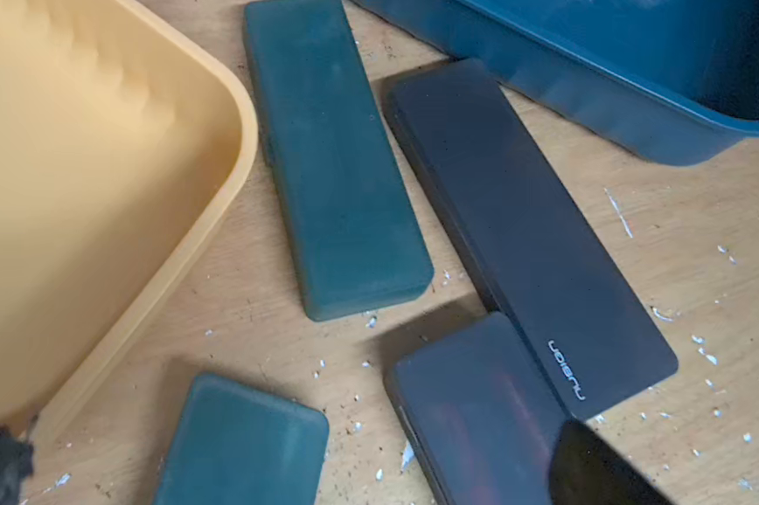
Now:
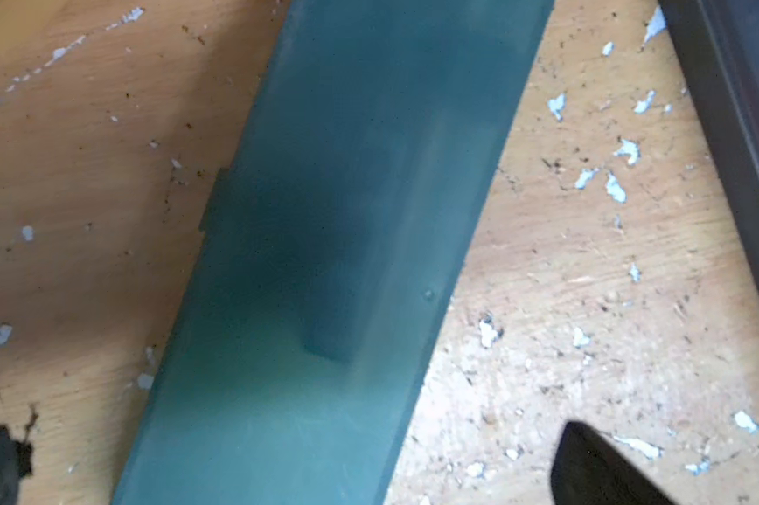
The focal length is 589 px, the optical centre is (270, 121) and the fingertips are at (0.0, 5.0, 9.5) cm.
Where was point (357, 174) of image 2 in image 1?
out of view
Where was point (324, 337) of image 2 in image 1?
out of view
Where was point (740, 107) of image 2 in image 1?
out of view
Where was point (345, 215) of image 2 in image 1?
out of view
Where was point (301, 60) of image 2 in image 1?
out of view
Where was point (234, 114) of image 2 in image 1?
out of view
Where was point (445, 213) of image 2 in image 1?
out of view
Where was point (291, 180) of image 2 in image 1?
out of view
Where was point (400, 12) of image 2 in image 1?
[233, 472]
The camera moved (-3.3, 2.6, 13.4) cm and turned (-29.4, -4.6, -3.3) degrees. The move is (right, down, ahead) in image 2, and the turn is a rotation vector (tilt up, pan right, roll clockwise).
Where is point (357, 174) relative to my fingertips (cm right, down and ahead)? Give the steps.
Same point in image 1: out of view, so can't triangulate
Depth by eye ≈ 15.9 cm
Right of the camera = (x - centre x) × depth / focal length = (357 - 270) × 15.9 / 589 = 2.3 cm
Down from the camera = (y - centre y) × depth / focal length = (174 - 121) × 15.9 / 589 = 1.4 cm
Offset = (right, down, depth) - fingertips = (2.3, 1.4, 15.9) - (0.0, 5.0, 9.5) = (2.3, -3.6, 6.4) cm
Would the fingertips close on that exact spot? no
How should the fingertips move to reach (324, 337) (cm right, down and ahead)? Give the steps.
Same point in image 1: out of view, so can't triangulate
Depth by eye ≈ 15.6 cm
Right of the camera ≈ 1.4 cm
Down from the camera ≈ 5.4 cm
Offset = (right, down, depth) - fingertips = (1.4, 5.4, 15.6) - (0.0, 5.0, 9.5) = (1.4, 0.4, 6.1) cm
Would the fingertips close on that exact spot? no
